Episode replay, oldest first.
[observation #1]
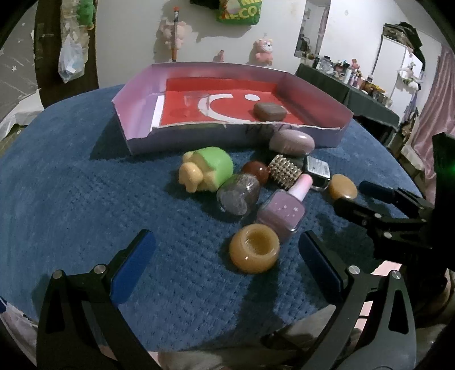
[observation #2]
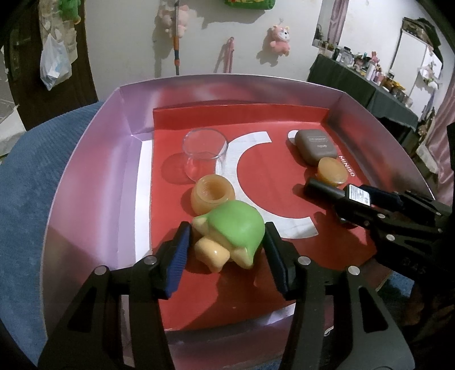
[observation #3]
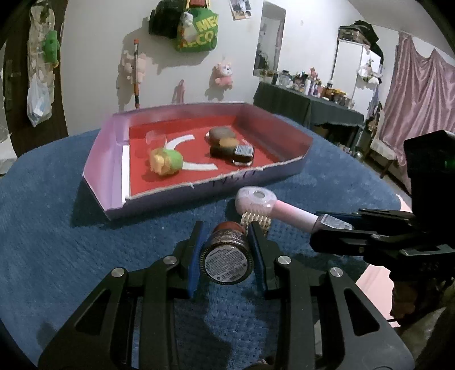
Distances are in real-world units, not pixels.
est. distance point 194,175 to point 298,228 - 6.6 in
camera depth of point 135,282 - 2.5 in
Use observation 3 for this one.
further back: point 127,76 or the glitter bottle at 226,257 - point 127,76
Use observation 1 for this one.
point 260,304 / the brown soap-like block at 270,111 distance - 10.2 in
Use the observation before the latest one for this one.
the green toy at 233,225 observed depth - 3.7 in
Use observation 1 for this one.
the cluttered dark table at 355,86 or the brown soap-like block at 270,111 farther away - the cluttered dark table
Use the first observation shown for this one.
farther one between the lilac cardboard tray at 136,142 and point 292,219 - the lilac cardboard tray at 136,142
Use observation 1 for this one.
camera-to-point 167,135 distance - 6.3 in
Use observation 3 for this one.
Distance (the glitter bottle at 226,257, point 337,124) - 70.7 in
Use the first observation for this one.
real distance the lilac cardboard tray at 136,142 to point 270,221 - 5.7 in
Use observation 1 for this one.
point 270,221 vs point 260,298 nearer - point 260,298
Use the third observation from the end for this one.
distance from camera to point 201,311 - 3.5 in
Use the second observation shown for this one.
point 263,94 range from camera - 7.6 in
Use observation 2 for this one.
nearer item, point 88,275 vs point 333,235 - point 88,275
